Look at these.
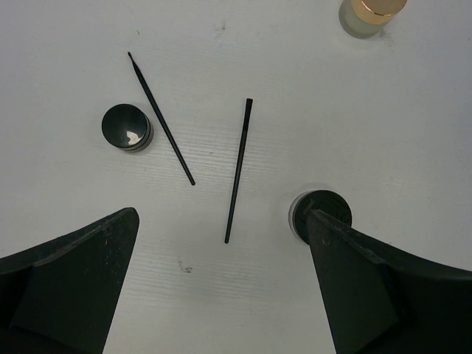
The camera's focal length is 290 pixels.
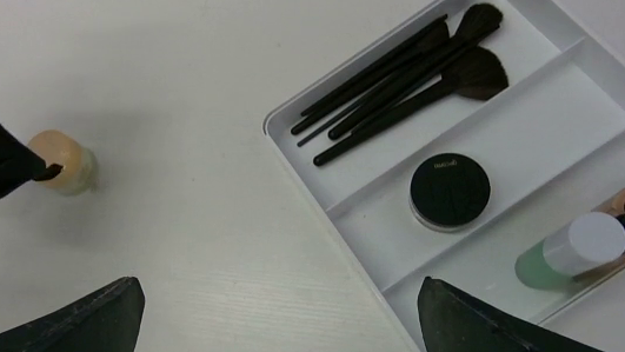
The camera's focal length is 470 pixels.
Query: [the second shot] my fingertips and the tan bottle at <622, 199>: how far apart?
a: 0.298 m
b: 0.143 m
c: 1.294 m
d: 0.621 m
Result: a
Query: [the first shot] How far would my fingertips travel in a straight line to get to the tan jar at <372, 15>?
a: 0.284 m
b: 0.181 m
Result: a
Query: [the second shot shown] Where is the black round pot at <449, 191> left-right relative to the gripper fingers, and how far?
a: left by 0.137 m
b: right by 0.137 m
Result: b
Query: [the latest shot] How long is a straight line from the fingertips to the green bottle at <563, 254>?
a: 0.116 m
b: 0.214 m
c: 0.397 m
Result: b
